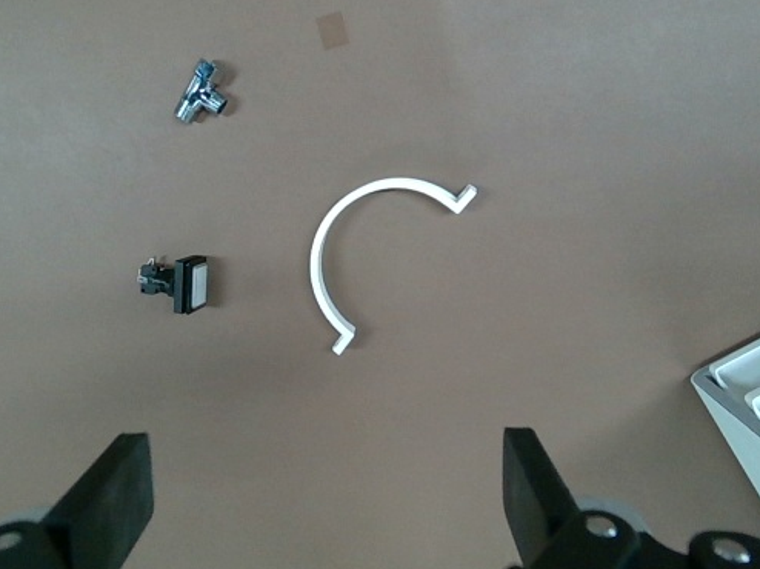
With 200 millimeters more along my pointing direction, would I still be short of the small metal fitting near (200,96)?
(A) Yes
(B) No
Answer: (A) Yes
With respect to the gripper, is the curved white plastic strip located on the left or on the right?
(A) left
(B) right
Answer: (B) right
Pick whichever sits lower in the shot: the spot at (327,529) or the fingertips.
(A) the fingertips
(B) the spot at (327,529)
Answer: (B) the spot at (327,529)
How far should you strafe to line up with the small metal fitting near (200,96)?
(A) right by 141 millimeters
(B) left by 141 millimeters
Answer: (B) left by 141 millimeters
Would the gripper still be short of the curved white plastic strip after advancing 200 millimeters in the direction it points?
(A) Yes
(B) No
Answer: (A) Yes
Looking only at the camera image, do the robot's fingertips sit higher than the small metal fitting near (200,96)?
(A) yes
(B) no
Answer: (B) no
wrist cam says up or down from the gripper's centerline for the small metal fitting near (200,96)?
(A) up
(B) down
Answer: (A) up
